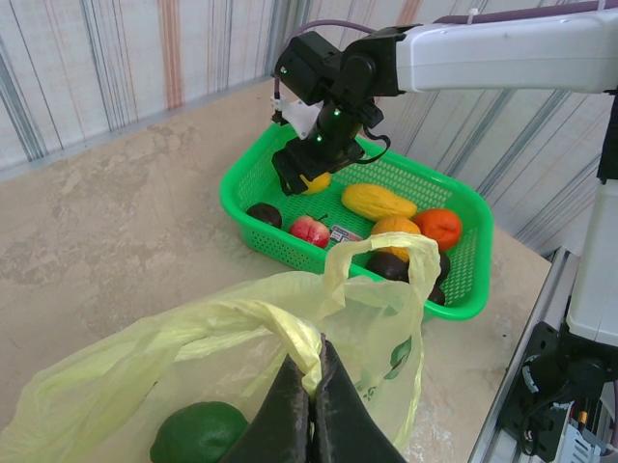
### Is the long yellow fruit at pixel 377,203 broader than 38mm?
yes

### depth check: moving the green fruit at pixel 196,434 to the dark fruit at pixel 261,211, does it go closer to the camera or farther from it?
farther

### Relative to the red-pink apple at pixel 307,229, where is the green fruit at pixel 196,434 along the camera's left/right, up/down and forward/back axes? [mm]
left 103mm; down 188mm; back 194mm

